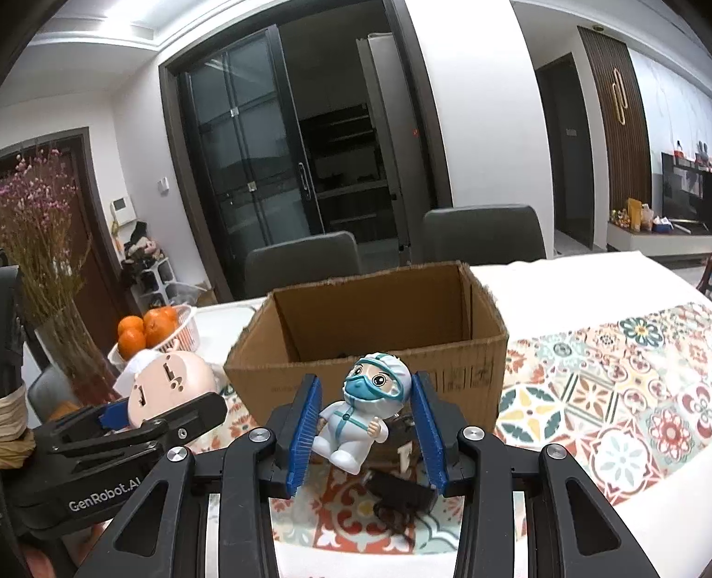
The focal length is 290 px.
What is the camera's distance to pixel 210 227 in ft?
5.532

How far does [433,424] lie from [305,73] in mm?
3783

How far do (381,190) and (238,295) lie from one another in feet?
6.751

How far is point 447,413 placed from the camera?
0.269 ft

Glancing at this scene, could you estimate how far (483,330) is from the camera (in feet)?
0.811

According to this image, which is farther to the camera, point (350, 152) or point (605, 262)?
point (350, 152)

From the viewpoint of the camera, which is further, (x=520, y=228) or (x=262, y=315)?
(x=520, y=228)

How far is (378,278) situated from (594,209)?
118.06 inches

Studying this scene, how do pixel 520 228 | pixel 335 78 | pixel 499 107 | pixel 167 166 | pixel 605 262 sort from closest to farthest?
pixel 605 262
pixel 520 228
pixel 499 107
pixel 167 166
pixel 335 78

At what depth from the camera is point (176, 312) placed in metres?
0.638

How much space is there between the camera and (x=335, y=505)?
220 millimetres

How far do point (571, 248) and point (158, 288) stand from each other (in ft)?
11.989

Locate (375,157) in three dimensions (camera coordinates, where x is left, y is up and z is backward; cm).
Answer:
(-22.0, 158.5, -316.9)

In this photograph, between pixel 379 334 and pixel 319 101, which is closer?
pixel 379 334

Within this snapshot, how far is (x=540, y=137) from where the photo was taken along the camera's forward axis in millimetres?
1101

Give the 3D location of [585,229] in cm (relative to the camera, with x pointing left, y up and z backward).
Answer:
(-244.7, 69.0, -228.8)

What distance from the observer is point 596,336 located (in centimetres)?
32.4

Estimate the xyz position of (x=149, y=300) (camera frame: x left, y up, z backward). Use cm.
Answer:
(146.8, -5.8, -164.3)

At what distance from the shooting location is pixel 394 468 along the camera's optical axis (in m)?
0.247

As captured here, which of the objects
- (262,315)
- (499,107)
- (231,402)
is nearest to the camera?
(262,315)

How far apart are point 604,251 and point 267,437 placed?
310.0 cm

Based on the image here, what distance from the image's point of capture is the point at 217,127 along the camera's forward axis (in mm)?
1409

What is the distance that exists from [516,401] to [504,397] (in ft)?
0.054
